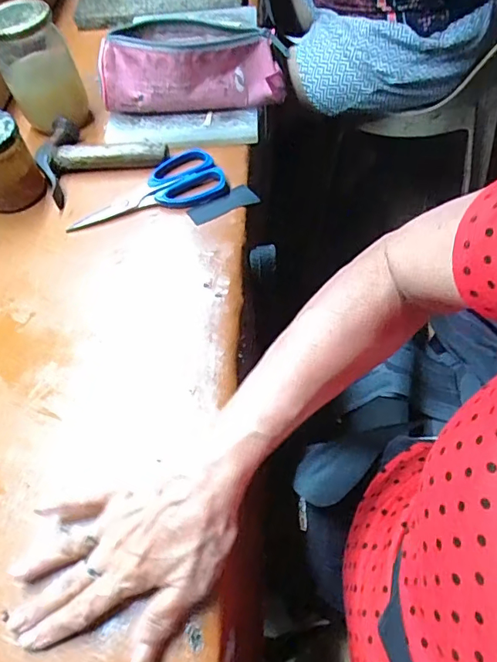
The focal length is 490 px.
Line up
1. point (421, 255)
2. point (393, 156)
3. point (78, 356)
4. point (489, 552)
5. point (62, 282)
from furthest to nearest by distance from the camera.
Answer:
point (393, 156), point (62, 282), point (78, 356), point (421, 255), point (489, 552)

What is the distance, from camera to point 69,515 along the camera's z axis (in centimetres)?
33.4

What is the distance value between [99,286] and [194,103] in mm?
251

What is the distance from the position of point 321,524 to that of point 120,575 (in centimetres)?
20.0

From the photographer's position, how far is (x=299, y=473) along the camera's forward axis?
47.2 cm

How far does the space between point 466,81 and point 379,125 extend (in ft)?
0.502

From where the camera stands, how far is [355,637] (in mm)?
340

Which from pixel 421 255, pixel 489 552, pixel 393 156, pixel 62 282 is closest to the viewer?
pixel 489 552

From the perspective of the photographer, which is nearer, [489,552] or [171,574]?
[489,552]

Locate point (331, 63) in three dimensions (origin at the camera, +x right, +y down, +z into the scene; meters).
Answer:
(0.136, -0.439, 0.798)

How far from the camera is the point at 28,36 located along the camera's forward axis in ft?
1.690

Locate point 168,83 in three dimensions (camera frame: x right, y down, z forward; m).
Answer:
(-0.089, -0.275, 0.540)

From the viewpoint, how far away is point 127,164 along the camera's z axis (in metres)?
0.544

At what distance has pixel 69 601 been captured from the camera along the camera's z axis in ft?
1.028

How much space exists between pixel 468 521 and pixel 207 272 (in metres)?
0.314

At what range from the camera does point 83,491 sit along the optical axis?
1.198 feet

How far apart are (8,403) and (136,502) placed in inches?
6.30

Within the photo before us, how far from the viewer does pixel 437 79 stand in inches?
30.95

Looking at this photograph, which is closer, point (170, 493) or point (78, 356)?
point (170, 493)

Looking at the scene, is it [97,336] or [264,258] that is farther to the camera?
[264,258]

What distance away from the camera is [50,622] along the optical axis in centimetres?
31.1

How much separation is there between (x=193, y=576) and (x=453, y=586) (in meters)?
0.155

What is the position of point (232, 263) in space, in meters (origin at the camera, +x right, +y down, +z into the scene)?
(-0.015, -0.065, 0.468)
